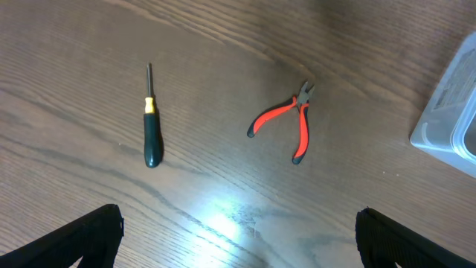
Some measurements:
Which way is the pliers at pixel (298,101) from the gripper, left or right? Looks like right.
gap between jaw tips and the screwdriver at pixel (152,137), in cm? Distance is 27 centimeters.
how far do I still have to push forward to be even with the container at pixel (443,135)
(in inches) The container at pixel (443,135): 6 inches.
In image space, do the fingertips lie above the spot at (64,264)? Yes.
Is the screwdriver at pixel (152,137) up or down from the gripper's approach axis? Move the gripper down.
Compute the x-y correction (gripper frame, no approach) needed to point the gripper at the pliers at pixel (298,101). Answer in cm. Go 8 centimeters right and 3 centimeters down.
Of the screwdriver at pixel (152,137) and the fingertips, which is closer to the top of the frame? The screwdriver at pixel (152,137) is closer to the top edge than the fingertips.
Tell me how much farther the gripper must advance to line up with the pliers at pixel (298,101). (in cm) 24 centimeters.
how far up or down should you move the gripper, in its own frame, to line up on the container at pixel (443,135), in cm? The gripper should go 4 centimeters down.
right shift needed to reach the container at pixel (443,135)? Yes
